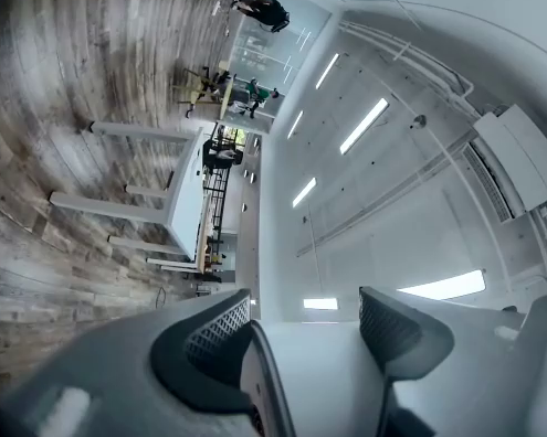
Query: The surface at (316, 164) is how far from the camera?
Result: 4.91 meters
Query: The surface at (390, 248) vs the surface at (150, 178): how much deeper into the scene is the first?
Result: 0.35 meters
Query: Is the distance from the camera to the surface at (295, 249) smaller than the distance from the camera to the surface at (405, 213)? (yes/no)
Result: No
